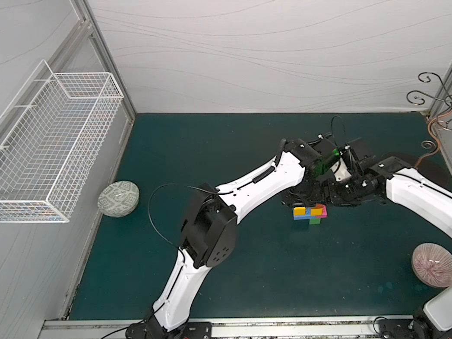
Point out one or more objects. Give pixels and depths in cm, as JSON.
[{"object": "pink patterned round bowl", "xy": [435, 266], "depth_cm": 84.7}, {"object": "green mat", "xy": [388, 259], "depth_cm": 84.2}, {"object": "copper curled hook stand", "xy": [451, 103], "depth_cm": 82.5}]
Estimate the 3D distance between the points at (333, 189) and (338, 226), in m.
0.215
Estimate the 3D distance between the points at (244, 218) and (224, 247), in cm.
6.3
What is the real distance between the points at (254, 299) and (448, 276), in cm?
50.7
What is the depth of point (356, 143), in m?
0.711
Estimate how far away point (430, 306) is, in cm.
64.0
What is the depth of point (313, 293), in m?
0.817
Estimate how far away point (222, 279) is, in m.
0.844
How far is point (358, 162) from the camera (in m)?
0.694
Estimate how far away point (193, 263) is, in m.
0.557
